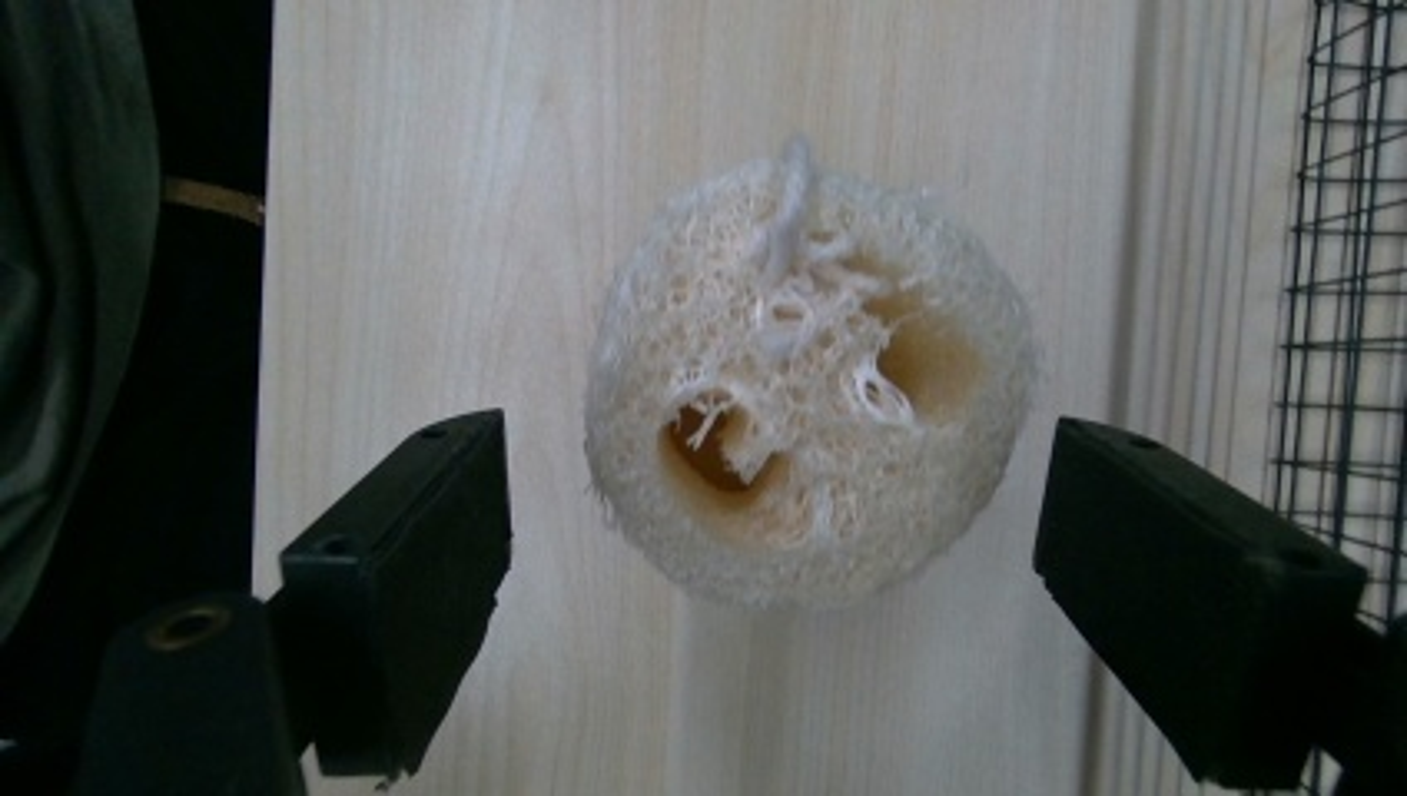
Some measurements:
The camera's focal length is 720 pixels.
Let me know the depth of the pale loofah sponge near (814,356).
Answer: The estimated depth of the pale loofah sponge near (814,356) from the camera is 9.3cm.
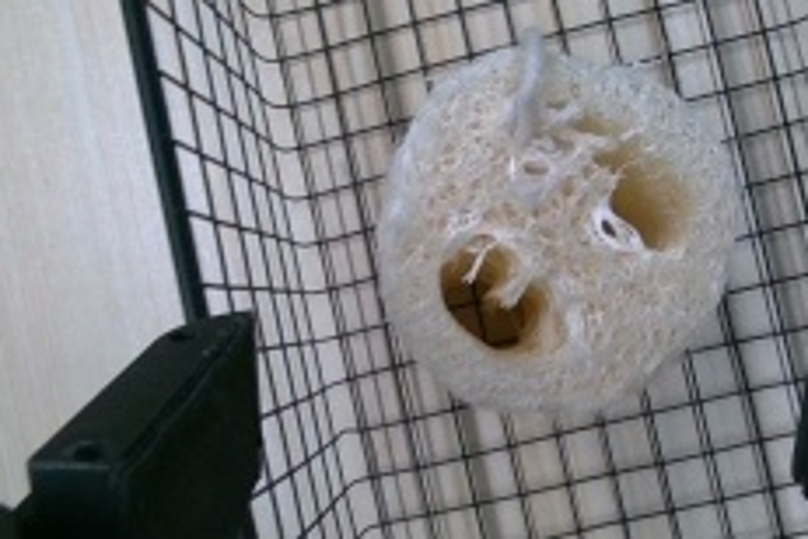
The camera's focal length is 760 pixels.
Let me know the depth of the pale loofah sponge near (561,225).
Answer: The estimated depth of the pale loofah sponge near (561,225) from the camera is 12.6cm.
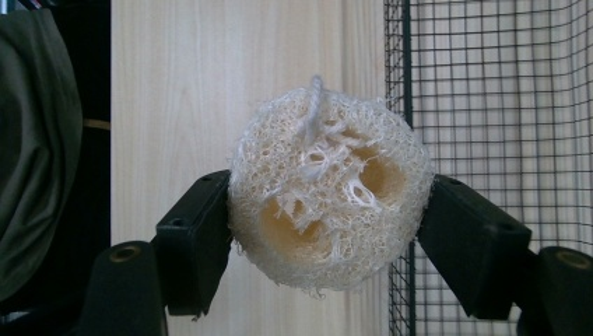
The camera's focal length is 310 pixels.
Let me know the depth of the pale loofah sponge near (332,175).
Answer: The estimated depth of the pale loofah sponge near (332,175) from the camera is 7.1cm.
